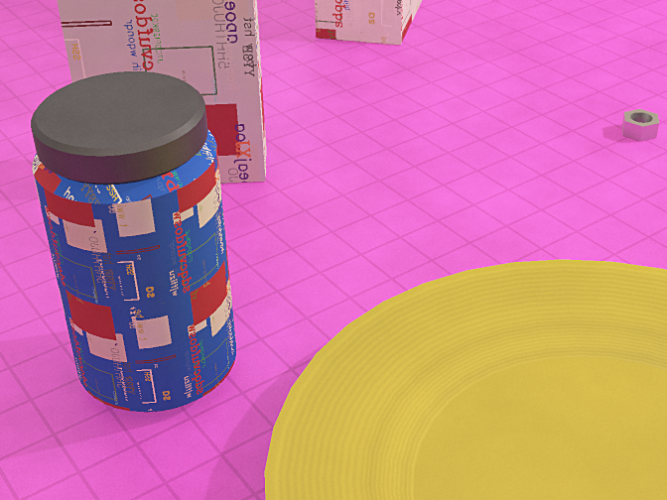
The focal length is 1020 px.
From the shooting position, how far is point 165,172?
36.3cm

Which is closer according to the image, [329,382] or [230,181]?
[329,382]

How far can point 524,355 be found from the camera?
1.459 feet

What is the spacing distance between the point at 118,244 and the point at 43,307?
0.135m

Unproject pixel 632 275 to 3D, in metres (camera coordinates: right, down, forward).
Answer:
(0.138, 0.012, 0.473)

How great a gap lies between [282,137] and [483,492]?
0.964ft

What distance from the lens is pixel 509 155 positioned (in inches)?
23.35

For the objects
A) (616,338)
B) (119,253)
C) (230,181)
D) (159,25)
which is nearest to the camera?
(119,253)

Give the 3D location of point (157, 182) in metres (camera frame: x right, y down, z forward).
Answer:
(-0.063, -0.024, 0.364)

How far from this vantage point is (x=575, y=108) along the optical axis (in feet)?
2.091

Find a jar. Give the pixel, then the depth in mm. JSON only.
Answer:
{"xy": [137, 237], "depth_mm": 369}

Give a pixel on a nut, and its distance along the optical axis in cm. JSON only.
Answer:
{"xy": [640, 125], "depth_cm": 59.7}

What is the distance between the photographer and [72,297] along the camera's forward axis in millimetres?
395

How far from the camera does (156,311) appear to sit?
1.280ft

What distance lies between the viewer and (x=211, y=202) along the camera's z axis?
0.387 meters

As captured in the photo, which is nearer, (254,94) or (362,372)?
(362,372)

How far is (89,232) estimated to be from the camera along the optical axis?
36.8cm

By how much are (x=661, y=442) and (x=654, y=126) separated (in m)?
0.252

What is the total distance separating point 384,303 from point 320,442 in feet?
0.285
